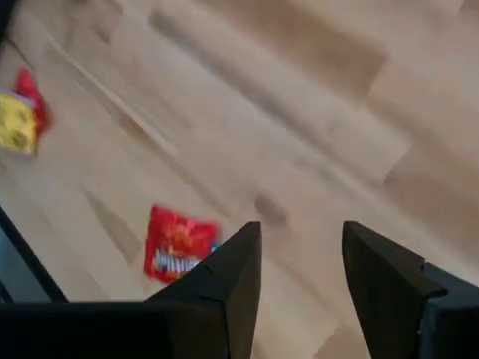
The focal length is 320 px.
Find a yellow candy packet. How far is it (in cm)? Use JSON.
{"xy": [9, 116], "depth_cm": 39.5}
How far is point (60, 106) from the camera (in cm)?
38.3
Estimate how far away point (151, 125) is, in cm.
32.5
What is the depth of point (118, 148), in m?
0.34
